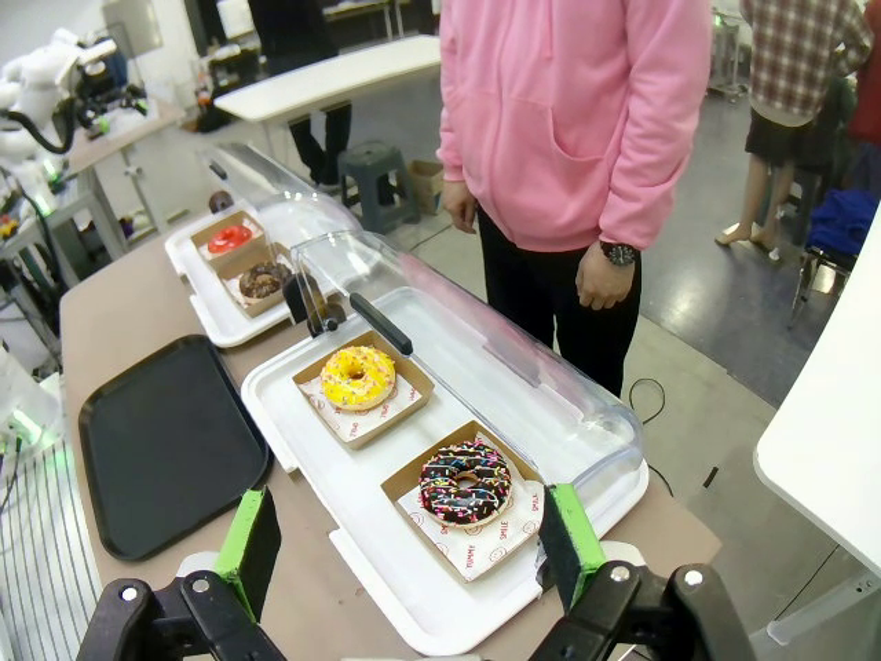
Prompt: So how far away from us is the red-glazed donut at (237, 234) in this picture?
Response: 0.948 meters.

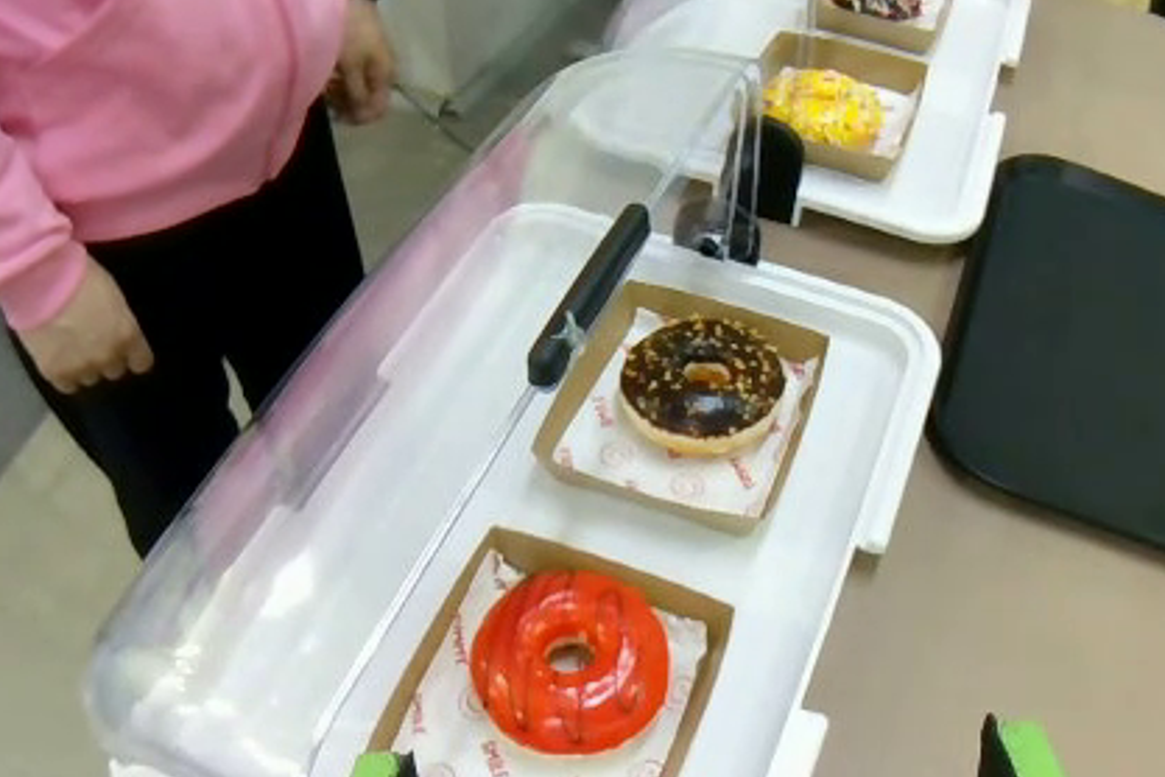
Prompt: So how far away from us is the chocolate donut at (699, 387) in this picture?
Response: 0.569 meters.

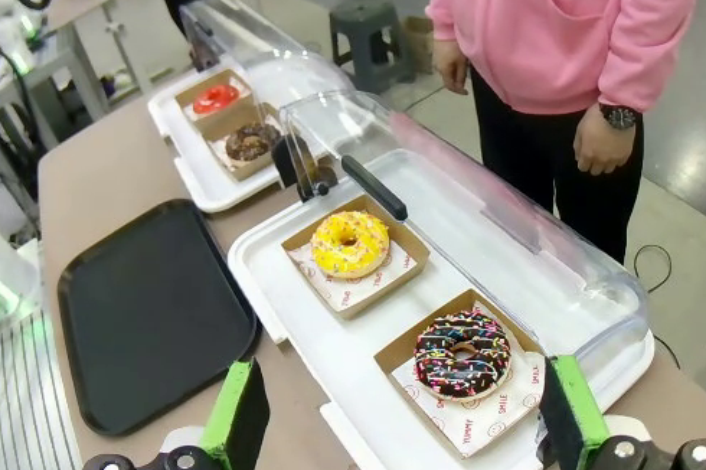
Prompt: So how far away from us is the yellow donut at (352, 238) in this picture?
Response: 0.629 meters.

